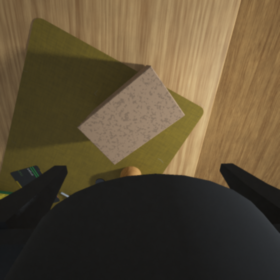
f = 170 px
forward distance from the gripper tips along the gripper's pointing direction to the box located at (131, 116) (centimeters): 8.3
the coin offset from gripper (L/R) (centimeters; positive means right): -7.4
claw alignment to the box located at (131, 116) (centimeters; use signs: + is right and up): [-0.9, 0.7]
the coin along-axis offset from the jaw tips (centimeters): 16.4
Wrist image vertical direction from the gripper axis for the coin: down
